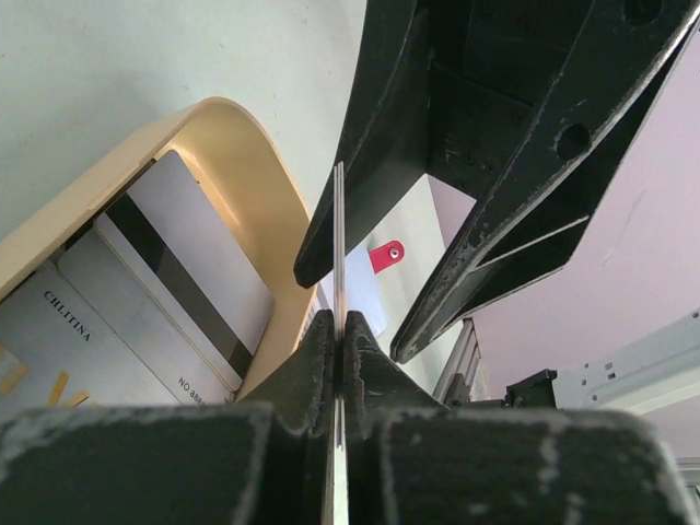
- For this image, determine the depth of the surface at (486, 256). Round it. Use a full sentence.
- Looking through the camera, the surface at (486, 256) is about 15 centimeters away.
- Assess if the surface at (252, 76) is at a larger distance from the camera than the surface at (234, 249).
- Yes.
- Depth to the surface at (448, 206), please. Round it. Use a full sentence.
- The camera is separated from the surface at (448, 206) by 80 centimeters.
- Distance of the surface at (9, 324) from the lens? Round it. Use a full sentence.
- From the lens, the surface at (9, 324) is about 12 centimeters away.
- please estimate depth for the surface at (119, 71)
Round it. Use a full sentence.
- The surface at (119, 71) is at a depth of 20 centimeters.
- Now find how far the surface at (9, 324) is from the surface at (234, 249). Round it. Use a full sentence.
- The 3D distance between the surface at (234, 249) and the surface at (9, 324) comes to 10 centimeters.
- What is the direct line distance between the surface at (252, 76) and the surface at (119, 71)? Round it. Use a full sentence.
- The Euclidean distance from the surface at (252, 76) to the surface at (119, 71) measures 12 centimeters.
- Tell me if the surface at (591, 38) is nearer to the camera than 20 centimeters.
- Yes.
